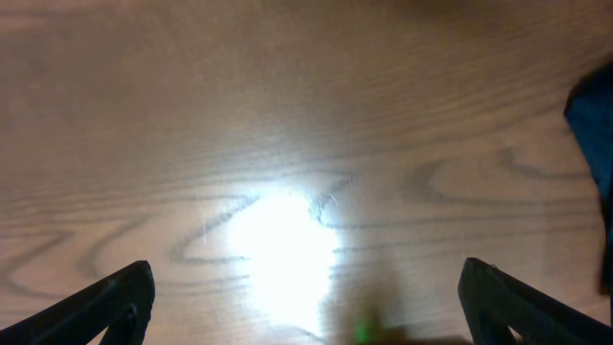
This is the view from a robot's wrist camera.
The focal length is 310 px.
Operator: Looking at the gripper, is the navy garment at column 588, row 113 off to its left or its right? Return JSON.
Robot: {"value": "right"}
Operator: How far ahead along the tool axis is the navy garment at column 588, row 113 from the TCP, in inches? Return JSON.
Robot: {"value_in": 6.6}
